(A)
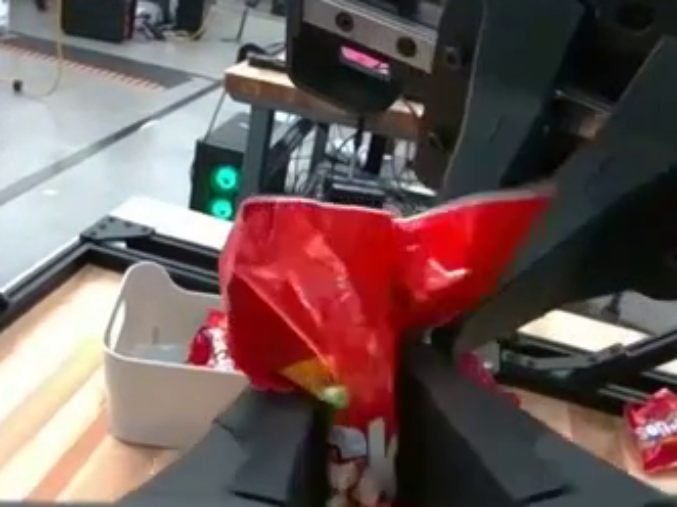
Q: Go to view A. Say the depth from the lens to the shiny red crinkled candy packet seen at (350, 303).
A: That's 9.1 centimeters.
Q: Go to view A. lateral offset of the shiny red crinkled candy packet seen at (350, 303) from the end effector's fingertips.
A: I'd say 0.4 centimeters left.
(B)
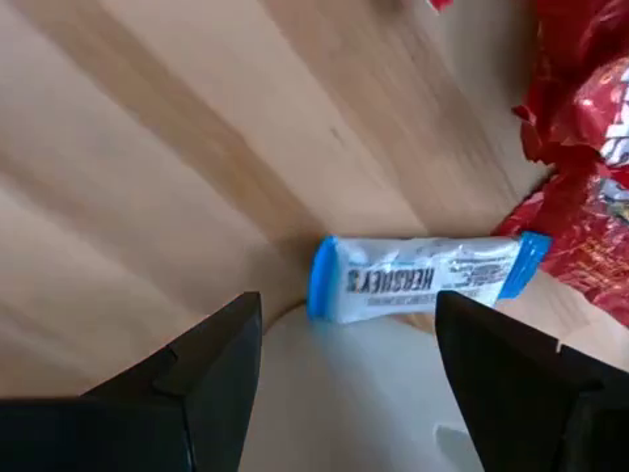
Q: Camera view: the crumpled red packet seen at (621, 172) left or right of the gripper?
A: Hmm, right.
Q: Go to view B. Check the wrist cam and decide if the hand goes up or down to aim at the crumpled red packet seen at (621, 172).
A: Go up to aim at the crumpled red packet seen at (621, 172).
